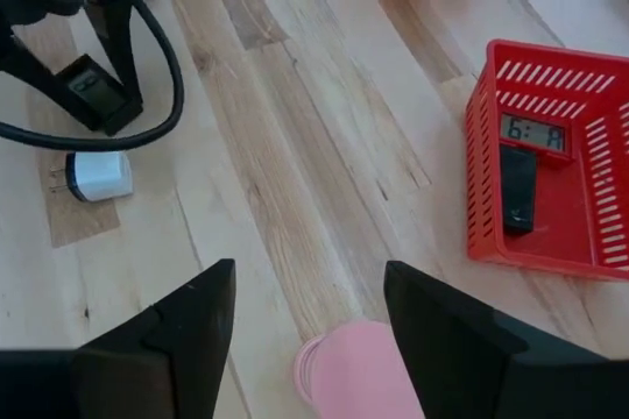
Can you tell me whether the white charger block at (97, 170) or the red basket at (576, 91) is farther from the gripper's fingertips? the red basket
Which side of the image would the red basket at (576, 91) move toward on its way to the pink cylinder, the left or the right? left
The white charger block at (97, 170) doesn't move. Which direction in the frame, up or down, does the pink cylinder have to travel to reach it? up
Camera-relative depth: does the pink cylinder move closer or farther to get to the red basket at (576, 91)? farther
